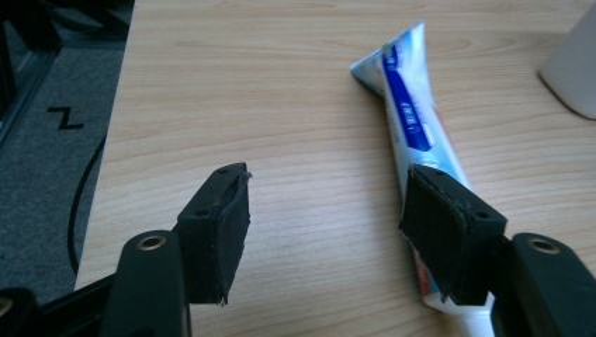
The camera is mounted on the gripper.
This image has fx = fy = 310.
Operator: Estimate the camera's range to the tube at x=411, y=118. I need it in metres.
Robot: 0.160 m
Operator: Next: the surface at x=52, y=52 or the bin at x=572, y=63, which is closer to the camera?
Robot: The bin at x=572, y=63
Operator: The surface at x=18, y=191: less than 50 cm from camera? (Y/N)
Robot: N
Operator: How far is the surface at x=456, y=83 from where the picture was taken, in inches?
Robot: 9.7 in
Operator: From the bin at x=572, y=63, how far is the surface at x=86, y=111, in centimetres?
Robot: 126.4 cm
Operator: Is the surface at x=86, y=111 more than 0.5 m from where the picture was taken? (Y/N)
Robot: Y
